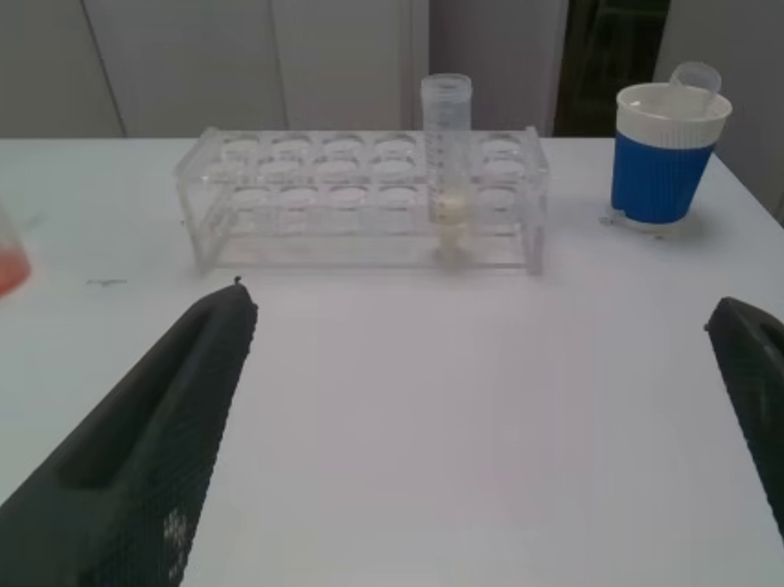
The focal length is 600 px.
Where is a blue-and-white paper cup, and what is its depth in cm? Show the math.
Pixel: (670, 116)
Edge pixels: (667, 226), (675, 84)
Apparent span = sqrt((675 - 667)**2 + (226 - 84)**2) = 142 px
Real span ~ 10.3 cm
Depth = focal length * real span / apparent span = 600 * 10.3 / 142 = 43.5 cm
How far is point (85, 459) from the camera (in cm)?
8.0
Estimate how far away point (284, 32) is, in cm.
122.4
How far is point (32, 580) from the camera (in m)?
0.064
